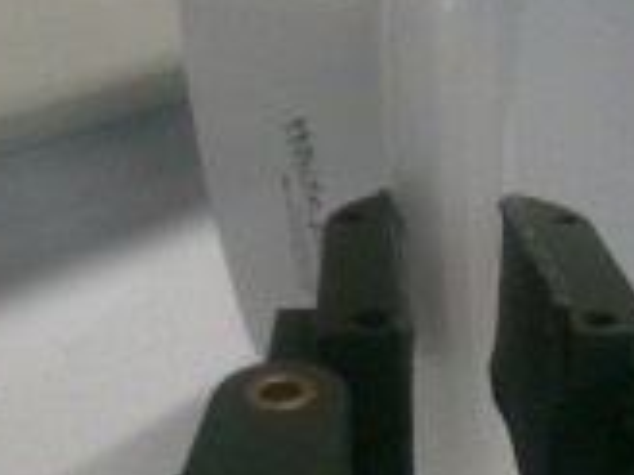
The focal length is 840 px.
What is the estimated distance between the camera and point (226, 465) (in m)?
0.065

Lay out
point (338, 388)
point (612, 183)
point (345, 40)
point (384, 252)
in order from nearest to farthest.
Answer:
point (338, 388) < point (384, 252) < point (345, 40) < point (612, 183)

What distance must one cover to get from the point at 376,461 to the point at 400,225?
0.038 metres

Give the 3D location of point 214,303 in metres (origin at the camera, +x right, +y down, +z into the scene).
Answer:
(-0.026, 0.017, 0.218)

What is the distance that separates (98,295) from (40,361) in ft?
0.077

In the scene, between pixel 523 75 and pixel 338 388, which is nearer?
pixel 338 388

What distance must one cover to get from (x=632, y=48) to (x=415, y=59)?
0.048 metres

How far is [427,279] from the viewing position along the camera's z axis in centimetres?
11.0

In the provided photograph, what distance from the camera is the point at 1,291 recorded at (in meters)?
0.207

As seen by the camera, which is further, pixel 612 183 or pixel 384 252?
pixel 612 183

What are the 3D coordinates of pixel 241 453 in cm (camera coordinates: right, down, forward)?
(-0.6, 1.7, 6.6)

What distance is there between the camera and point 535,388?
0.086 m

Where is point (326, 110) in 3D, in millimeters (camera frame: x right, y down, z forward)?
(2, -19, 125)

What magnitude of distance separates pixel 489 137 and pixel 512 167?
16 millimetres

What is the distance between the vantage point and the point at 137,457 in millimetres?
184

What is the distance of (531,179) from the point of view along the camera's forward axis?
0.126m

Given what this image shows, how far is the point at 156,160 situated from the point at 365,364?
0.181 m

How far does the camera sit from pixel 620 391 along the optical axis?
7.8 centimetres

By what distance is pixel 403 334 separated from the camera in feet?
0.264

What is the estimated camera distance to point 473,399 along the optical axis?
0.117 meters

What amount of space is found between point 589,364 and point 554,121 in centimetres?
5.7

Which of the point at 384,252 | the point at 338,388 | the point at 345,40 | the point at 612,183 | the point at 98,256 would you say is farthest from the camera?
the point at 98,256

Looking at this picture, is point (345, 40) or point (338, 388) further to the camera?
point (345, 40)
